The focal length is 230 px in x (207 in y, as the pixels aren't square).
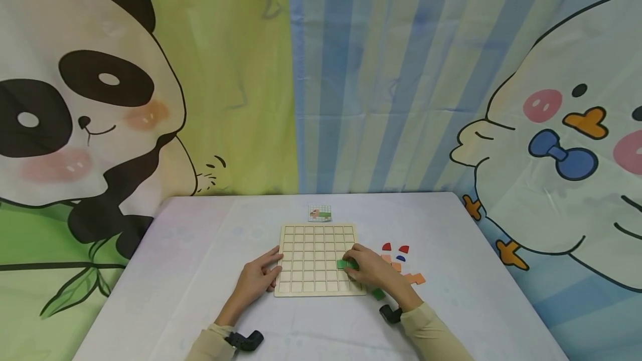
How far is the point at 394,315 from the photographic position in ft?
1.63

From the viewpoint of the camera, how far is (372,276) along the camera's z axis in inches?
20.53

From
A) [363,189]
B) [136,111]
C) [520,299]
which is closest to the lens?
[136,111]

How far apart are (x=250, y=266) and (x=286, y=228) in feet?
0.56

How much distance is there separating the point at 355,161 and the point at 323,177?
11.8 cm

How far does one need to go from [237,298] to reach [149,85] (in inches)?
21.64

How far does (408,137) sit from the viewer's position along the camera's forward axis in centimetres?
69.0

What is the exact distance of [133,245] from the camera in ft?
2.02

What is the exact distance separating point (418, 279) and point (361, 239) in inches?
7.13

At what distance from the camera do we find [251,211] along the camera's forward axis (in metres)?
0.74

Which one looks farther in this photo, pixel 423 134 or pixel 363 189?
pixel 363 189

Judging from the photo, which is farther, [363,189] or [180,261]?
[363,189]

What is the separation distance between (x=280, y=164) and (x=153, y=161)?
337 mm

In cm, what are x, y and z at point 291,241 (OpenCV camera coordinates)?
(-9.1, 19.1, 66.4)

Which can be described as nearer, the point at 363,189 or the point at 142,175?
the point at 142,175

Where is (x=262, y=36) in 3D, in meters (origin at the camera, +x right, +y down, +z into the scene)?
(-0.120, -0.315, 0.461)

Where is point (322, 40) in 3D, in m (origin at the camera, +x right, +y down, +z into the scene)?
(-0.002, -0.308, 0.464)

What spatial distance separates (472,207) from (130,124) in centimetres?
101.5

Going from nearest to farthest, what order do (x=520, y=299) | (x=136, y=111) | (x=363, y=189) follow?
(x=136, y=111) → (x=520, y=299) → (x=363, y=189)

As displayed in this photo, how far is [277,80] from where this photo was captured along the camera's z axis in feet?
1.74

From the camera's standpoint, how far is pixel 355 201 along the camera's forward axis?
80.4 cm

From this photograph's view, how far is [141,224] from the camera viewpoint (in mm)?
644

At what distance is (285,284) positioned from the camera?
57.4cm
